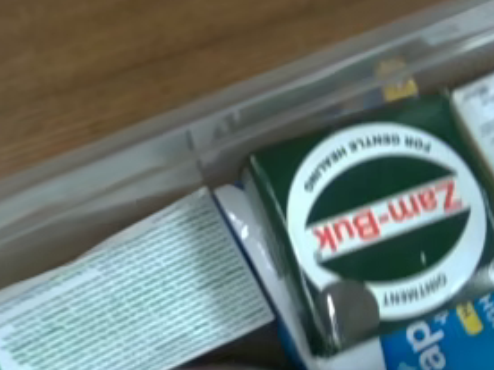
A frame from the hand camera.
Q1. If a printed copy of the photo were rotated by 180 degrees once, where would the green Zam-Buk box at column 389, row 247 be, right or left?
A1. left

Q2. Suppose you trimmed away the right half of the picture. Would most of the green Zam-Buk box at column 389, row 247 remain?
A2. no

Q3. If the two vertical halves of the frame changed places, would the label at column 95, row 326 be found to the right of the centre line?
A3. yes

Q4. Moving the label at column 95, row 326 away from the photo's centre by pushing: which side is the pusher on, right or left?
A4. right

